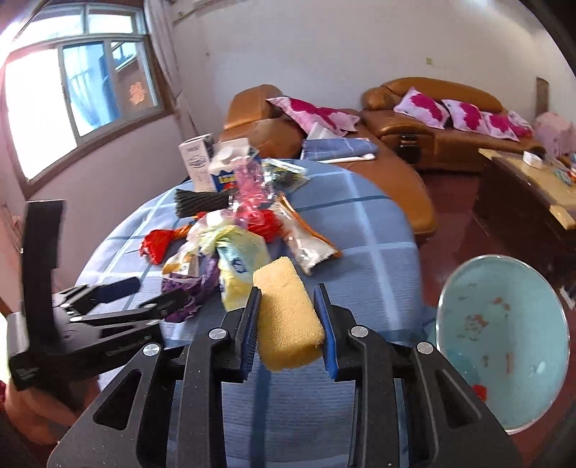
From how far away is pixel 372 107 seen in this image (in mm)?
1834

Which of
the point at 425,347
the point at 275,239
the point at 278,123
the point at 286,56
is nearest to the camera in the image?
the point at 425,347

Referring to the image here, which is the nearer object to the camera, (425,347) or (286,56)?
(425,347)

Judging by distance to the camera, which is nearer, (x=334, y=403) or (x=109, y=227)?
(x=334, y=403)

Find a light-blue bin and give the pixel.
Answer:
(504, 287)

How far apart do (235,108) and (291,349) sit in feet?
5.053

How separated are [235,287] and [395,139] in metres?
1.738

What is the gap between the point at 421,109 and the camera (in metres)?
1.476

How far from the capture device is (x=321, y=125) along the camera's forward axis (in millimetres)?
1241

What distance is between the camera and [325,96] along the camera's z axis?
6.887ft

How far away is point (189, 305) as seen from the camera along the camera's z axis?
20.9 cm

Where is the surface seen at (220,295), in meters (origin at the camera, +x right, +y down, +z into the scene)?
(-0.070, 0.064, 0.230)

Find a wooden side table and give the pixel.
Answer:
(521, 201)

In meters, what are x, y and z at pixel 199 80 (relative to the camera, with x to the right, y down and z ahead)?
(-1.009, -1.846, 2.017)

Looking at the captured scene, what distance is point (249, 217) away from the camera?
0.255 metres

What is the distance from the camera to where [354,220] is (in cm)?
27.7

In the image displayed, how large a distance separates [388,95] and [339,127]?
870mm

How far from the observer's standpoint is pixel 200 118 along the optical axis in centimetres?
231.3

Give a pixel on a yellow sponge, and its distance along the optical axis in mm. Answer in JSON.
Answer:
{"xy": [288, 324], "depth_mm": 98}

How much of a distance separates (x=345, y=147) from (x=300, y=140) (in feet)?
0.984
